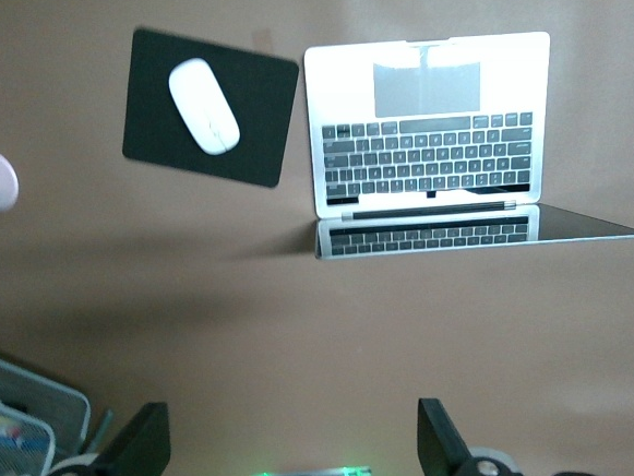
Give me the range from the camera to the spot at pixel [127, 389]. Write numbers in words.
six hundred thirty-four millimetres
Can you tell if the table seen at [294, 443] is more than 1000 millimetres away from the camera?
no
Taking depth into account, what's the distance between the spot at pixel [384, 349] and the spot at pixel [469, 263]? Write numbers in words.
one hundred seventy-six millimetres
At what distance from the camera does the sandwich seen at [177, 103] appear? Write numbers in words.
sandwich not found
